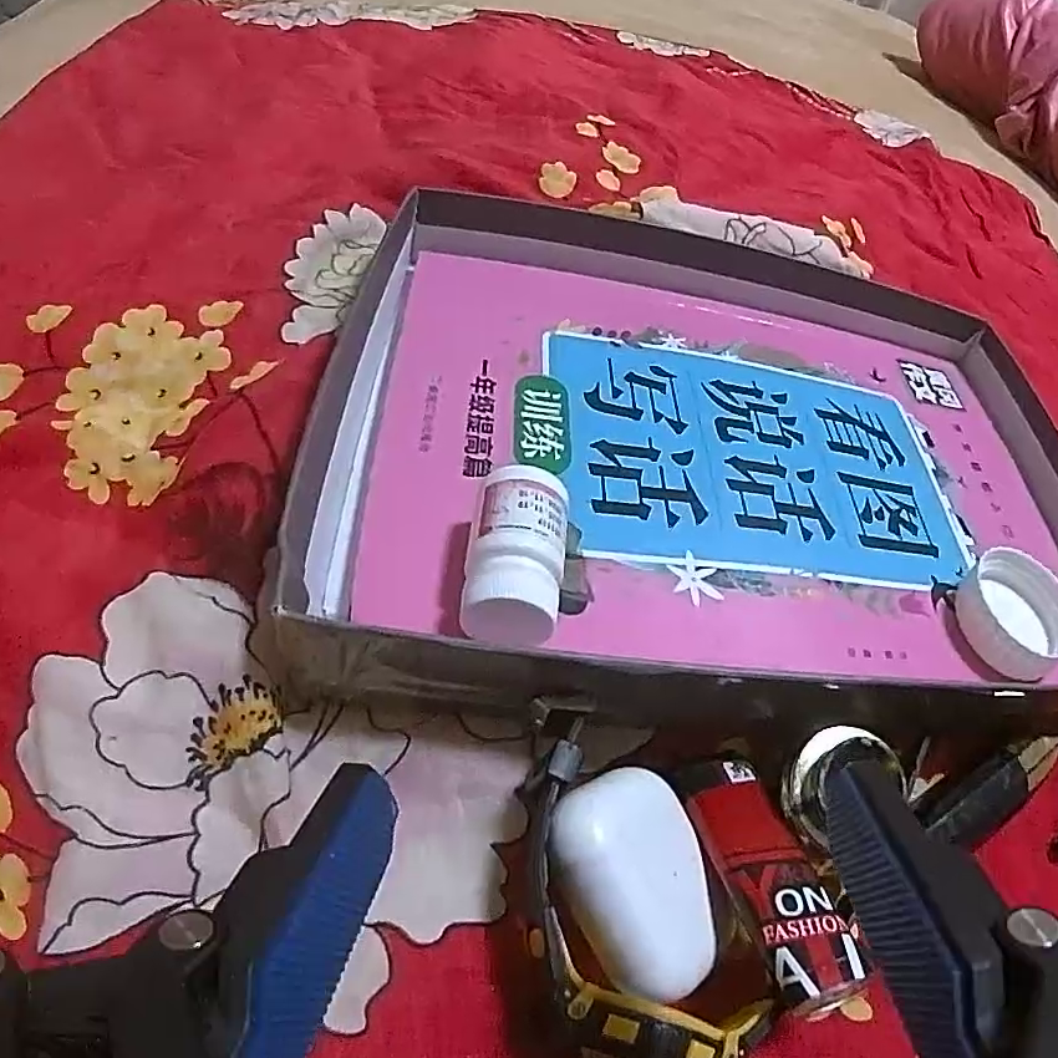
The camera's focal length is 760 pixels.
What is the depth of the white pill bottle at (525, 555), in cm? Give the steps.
Actual span ≈ 2.6 cm
Edge pixels: (468, 548), (566, 561)
Span in pixels = √((566 - 468)² + (561 - 548)²) = 99 px
Distance from the camera = focal length · actual span / span in pixels = 760 · 2.6 / 99 = 20.0 cm
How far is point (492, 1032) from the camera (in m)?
0.15
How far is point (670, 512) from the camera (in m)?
0.25
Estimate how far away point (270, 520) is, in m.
0.21
